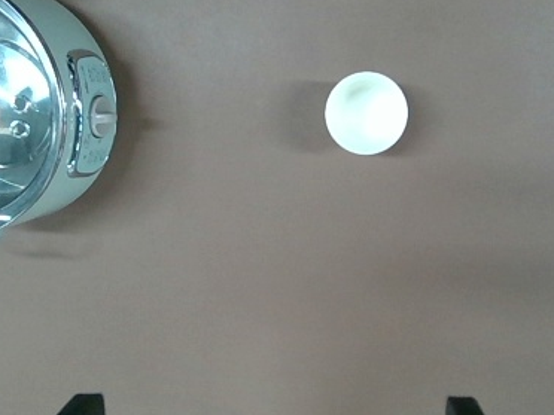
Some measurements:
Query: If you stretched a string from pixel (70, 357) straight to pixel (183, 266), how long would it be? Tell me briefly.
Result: About 18.9 centimetres.
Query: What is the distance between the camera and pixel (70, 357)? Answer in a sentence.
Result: It's roughly 71.8 centimetres from the lens.
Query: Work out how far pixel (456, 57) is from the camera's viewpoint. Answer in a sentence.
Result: The camera is 59.8 centimetres from pixel (456, 57).
